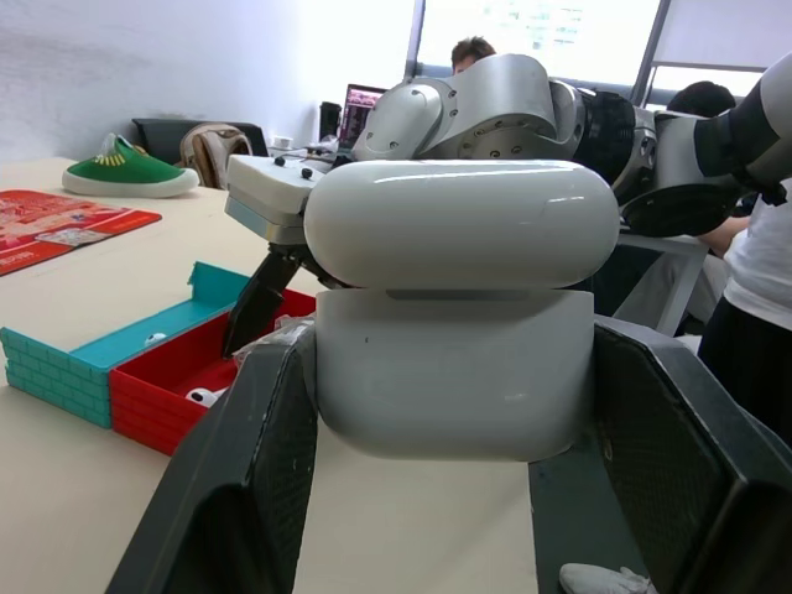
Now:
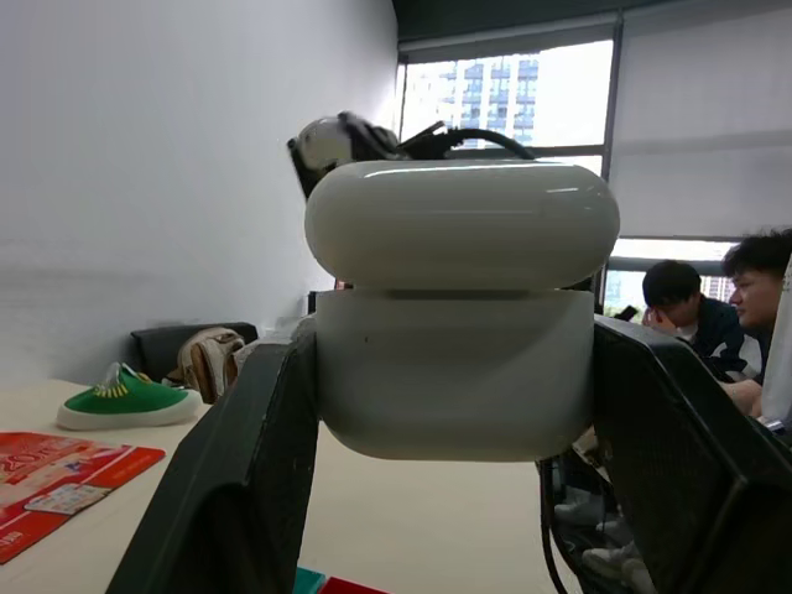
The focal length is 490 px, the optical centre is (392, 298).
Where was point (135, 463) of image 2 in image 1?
[134, 220]
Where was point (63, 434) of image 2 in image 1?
[68, 196]
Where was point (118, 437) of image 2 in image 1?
[119, 202]
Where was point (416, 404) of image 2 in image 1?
moved
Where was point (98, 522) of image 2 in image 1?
[98, 254]
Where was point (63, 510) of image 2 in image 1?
[68, 243]
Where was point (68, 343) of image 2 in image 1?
[69, 121]
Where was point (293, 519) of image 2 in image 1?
on the gripper
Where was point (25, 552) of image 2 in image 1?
[37, 265]
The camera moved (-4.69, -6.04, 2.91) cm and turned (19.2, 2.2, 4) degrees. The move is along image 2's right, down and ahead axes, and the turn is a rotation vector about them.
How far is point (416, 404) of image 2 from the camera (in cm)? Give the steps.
Match in image 1: it moved, so can't triangulate
Depth by eye ≈ 8.7 cm
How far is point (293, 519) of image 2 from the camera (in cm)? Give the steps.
Match in image 1: it moves with the camera, so can't triangulate
Depth by eye ≈ 7.3 cm
